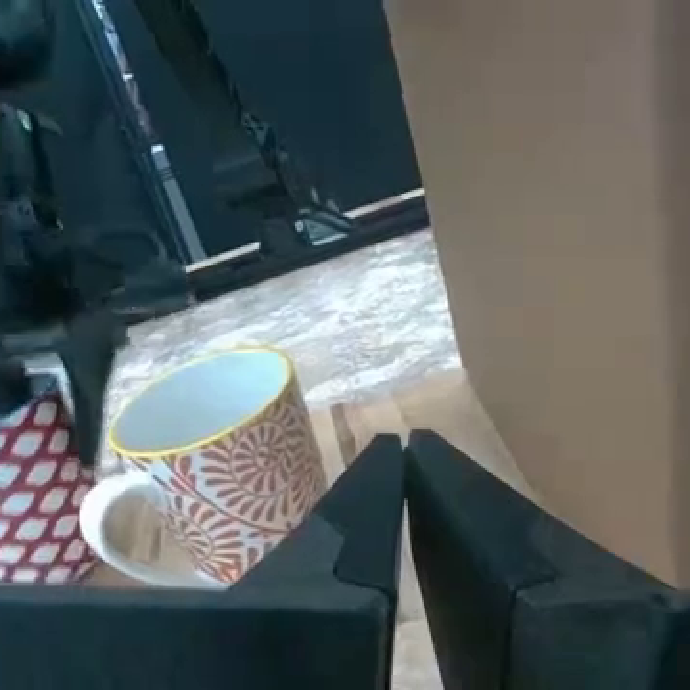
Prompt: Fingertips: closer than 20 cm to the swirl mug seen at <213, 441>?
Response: Yes

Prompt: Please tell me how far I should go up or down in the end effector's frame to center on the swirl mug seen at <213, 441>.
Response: 6.3 cm down

